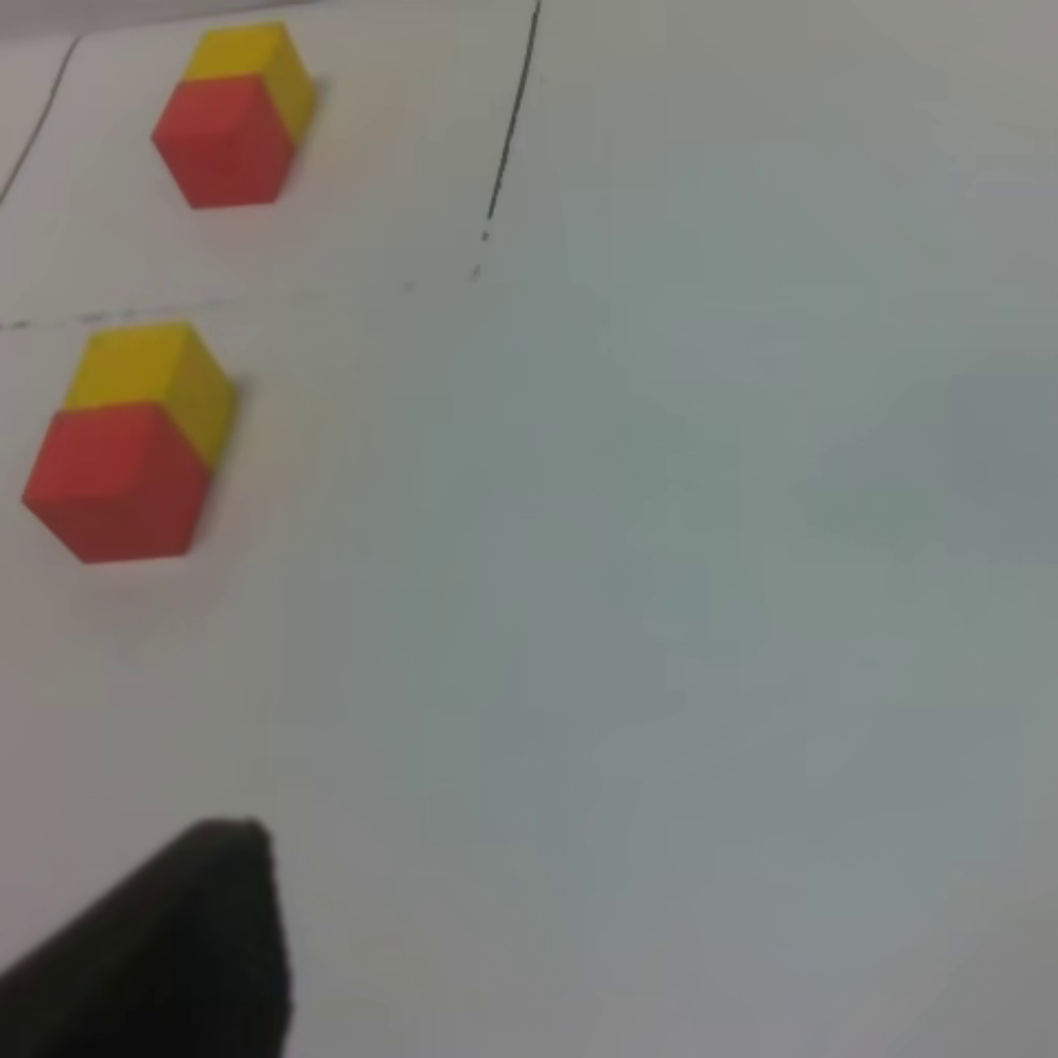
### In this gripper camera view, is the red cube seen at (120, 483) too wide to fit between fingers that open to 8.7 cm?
nope

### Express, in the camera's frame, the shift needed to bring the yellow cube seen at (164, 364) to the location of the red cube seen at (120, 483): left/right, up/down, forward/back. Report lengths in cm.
left 0.3 cm / down 4.3 cm / back 3.0 cm

